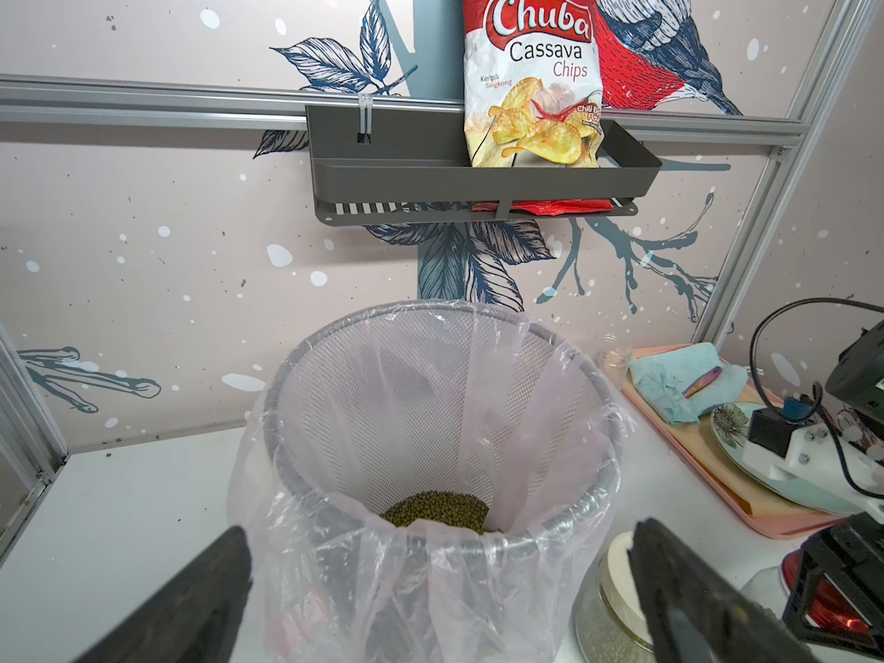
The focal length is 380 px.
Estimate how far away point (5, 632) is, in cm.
35.6
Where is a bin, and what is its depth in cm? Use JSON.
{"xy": [342, 407], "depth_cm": 33.7}
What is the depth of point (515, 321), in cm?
33.8
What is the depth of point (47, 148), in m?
0.404
